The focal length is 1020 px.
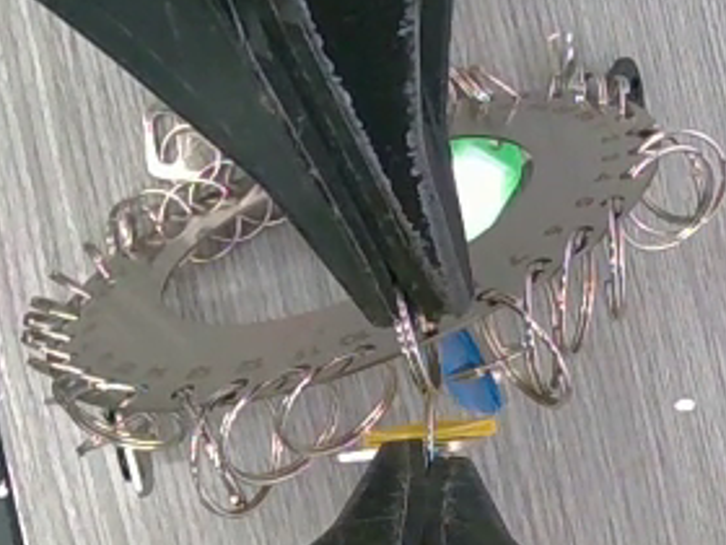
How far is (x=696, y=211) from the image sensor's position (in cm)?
29.2

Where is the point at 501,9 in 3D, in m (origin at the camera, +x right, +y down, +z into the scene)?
(0.041, -0.076, 0.298)

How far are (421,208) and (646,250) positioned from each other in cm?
17.3

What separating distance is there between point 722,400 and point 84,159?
0.634 feet

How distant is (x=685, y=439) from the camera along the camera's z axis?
287 mm

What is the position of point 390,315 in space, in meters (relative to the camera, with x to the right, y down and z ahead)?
(0.004, 0.007, 0.153)

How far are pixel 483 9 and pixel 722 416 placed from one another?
137mm

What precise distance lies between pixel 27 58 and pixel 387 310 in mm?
179

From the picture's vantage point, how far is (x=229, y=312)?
0.284 m

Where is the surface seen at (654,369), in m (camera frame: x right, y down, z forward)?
(0.085, 0.028, 0.289)

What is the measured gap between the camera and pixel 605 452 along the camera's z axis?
286 millimetres

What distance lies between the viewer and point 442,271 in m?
0.148

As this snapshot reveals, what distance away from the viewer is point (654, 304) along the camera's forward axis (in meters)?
0.291

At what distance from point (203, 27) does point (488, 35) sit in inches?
7.93

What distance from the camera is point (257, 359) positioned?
177 mm

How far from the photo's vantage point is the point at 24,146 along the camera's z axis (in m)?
0.287

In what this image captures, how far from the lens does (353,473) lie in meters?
0.282
